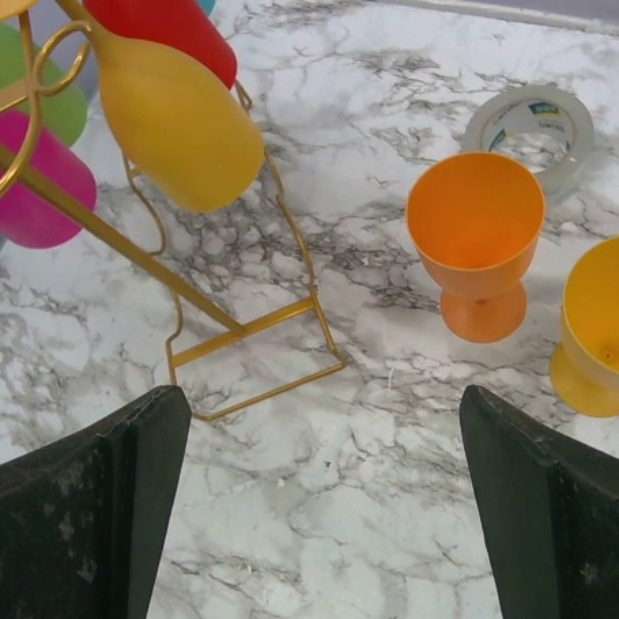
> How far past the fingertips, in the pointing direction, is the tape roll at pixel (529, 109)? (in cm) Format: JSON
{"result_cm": 38.7}
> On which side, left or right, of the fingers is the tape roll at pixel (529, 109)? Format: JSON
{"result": "right"}
